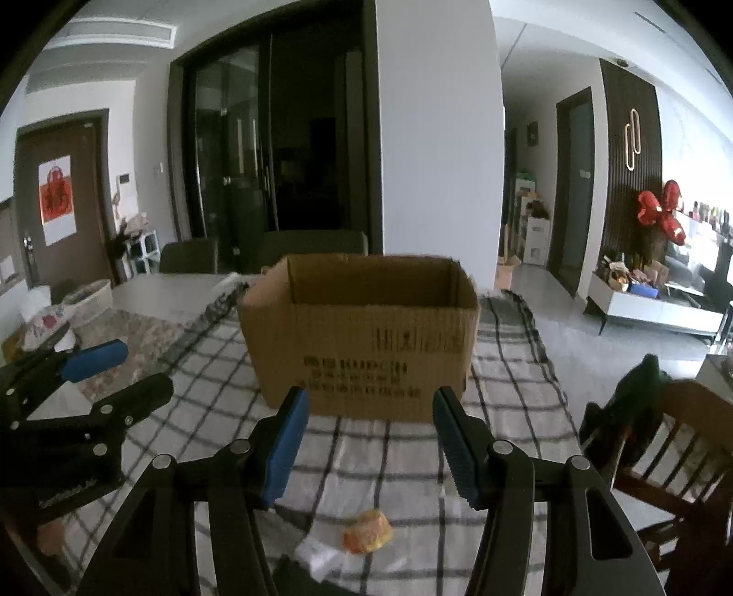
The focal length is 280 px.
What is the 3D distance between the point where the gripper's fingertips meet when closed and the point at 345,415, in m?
0.20

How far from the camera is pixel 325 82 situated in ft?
3.97

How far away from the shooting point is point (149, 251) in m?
1.70

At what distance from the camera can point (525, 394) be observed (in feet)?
1.08

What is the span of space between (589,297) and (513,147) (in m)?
2.75

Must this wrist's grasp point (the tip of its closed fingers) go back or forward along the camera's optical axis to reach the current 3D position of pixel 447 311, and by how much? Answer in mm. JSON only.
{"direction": "forward", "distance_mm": 101}

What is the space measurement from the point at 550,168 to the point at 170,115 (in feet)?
12.92

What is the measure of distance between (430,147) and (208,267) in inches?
42.86

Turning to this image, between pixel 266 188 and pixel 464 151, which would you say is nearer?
pixel 464 151

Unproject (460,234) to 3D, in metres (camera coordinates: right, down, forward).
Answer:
(0.443, -0.407, 1.319)

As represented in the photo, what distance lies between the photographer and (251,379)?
381mm

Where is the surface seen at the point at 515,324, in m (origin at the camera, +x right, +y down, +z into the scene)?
(0.277, 0.016, 0.492)

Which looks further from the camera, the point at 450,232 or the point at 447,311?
the point at 450,232

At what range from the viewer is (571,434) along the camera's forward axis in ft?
0.84

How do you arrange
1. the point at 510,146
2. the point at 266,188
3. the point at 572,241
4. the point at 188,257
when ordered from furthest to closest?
the point at 510,146
the point at 572,241
the point at 266,188
the point at 188,257

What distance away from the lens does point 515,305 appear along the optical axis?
1.773ft

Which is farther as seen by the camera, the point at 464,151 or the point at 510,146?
the point at 510,146

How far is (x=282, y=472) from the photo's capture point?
76 millimetres

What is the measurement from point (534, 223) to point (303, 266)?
3382mm

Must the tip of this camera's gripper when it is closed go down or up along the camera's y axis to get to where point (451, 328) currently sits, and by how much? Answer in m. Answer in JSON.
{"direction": "up", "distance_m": 0.026}

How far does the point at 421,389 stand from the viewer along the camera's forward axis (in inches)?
10.92

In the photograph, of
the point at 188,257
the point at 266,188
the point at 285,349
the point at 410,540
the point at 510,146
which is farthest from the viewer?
the point at 510,146

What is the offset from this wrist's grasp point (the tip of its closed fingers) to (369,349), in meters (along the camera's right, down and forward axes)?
(-0.003, -0.006, 0.129)

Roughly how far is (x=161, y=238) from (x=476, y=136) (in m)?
2.29

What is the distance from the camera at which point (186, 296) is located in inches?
26.88

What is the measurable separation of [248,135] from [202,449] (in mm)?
1805

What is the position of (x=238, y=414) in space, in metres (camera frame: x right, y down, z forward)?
(-0.170, 0.126, 0.319)
